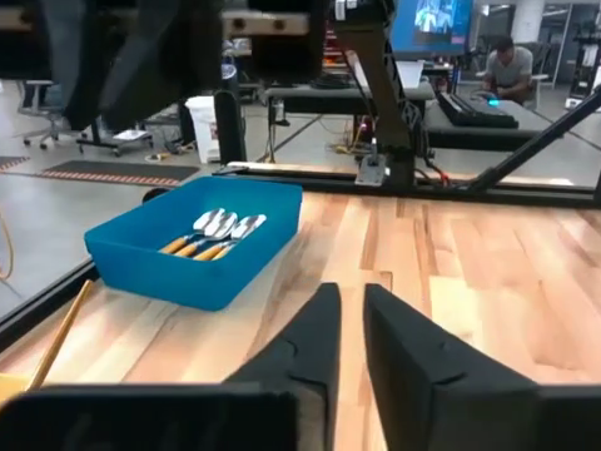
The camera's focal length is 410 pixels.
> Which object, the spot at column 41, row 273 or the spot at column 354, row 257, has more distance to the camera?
spot at column 41, row 273
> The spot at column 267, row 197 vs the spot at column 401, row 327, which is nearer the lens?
spot at column 401, row 327
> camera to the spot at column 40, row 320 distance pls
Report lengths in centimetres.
43.3
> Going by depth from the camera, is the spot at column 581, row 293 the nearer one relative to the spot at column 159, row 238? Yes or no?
yes
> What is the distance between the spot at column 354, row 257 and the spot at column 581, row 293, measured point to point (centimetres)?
27.3
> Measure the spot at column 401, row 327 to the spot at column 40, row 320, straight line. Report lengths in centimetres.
46.8
